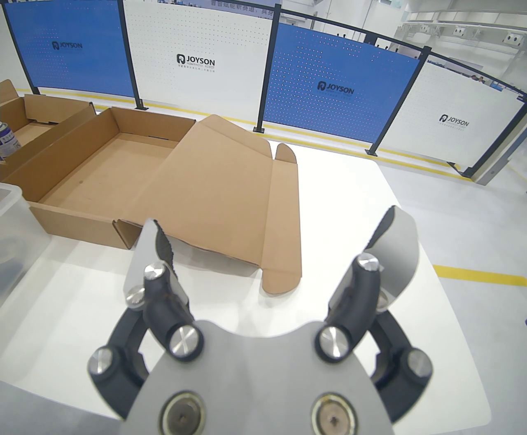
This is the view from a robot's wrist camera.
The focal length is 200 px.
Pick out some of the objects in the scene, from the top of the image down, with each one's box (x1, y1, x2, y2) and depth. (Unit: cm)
1. white partition panel: [124, 1, 272, 122]; 199.4 cm
2. blue partition panel: [264, 23, 418, 143]; 203.8 cm
3. white partition panel: [380, 63, 522, 166]; 208.6 cm
4. open cardboard box: [5, 108, 301, 293]; 35.6 cm

